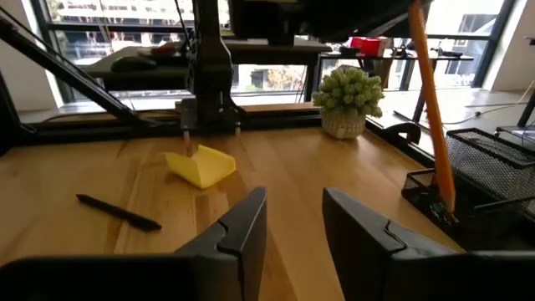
Q: Along the direction of approach, how far does the black pen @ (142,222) lie ahead of the tips?
1) 17.9cm
2) 10.3cm
A: 1) 17.9cm
Q: how much do i slide the jaws over and up or down so they're lined up on the black pen
1) 16.9cm to the right, then 14.1cm down
2) 16.9cm to the left, then 14.1cm up
3) 16.9cm to the left, then 14.1cm down
4) 16.9cm to the right, then 14.1cm up
A: 3) 16.9cm to the left, then 14.1cm down
